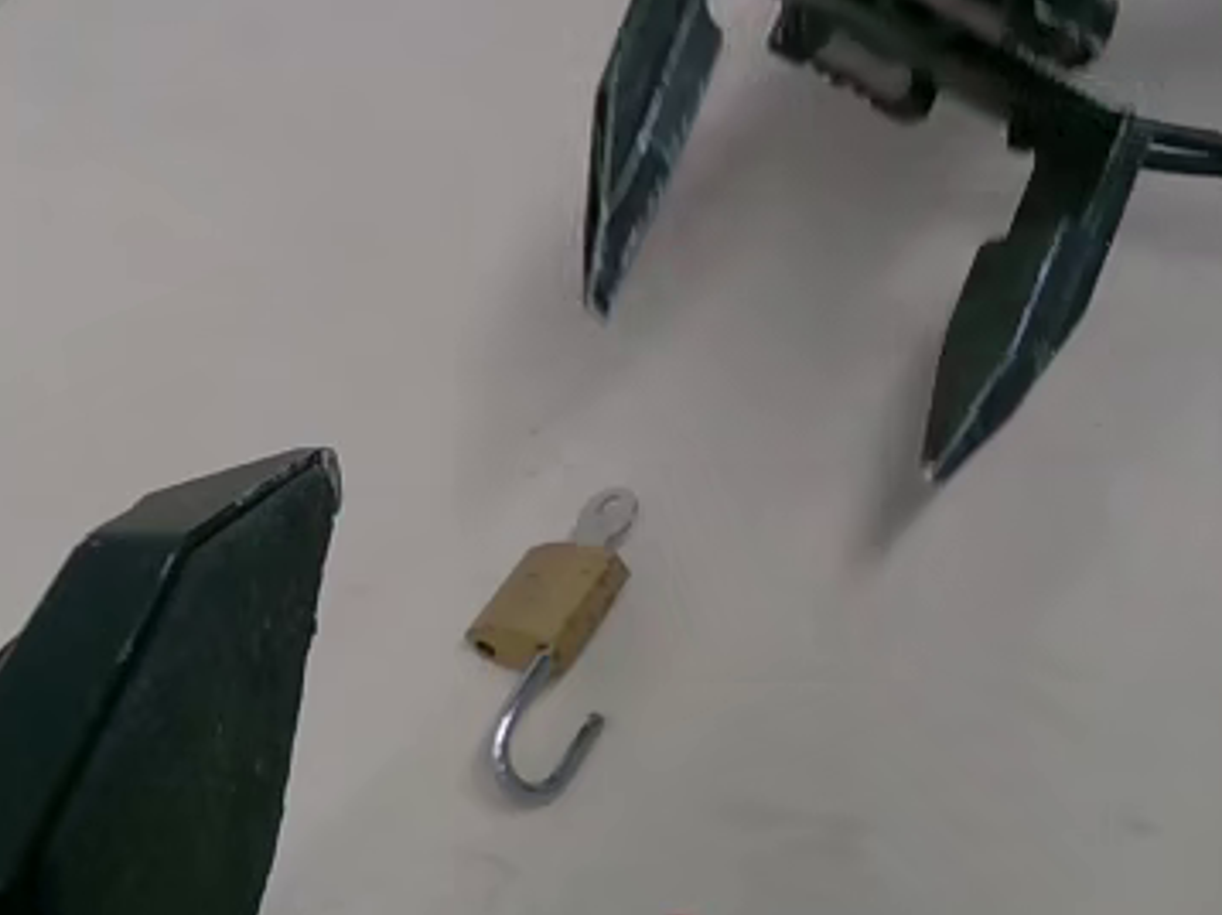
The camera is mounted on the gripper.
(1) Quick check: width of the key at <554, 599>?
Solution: 0.7 inches.
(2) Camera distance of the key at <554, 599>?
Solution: 9.6 inches.
